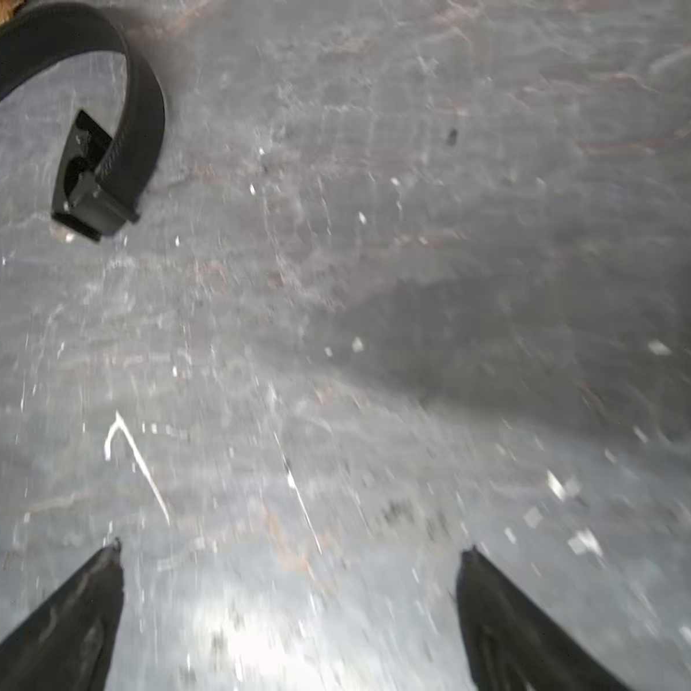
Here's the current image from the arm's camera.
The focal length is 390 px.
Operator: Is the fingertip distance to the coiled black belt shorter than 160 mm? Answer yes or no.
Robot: no
